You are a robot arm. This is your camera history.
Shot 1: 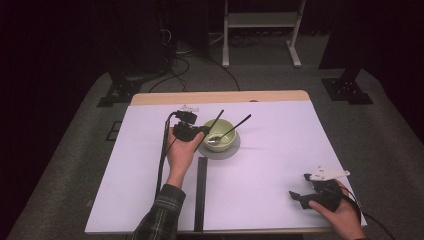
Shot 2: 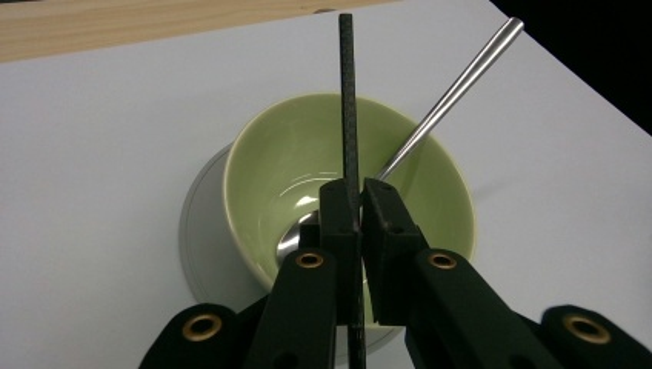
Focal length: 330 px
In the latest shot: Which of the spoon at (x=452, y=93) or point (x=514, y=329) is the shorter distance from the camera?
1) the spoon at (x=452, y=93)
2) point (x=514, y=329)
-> 2
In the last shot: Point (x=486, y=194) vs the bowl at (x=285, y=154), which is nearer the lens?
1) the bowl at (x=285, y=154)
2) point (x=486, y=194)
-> 1
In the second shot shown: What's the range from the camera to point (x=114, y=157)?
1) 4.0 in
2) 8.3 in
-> 2
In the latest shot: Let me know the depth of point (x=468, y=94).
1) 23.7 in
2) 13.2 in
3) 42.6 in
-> 2
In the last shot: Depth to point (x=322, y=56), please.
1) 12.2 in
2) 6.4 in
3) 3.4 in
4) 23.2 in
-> 1
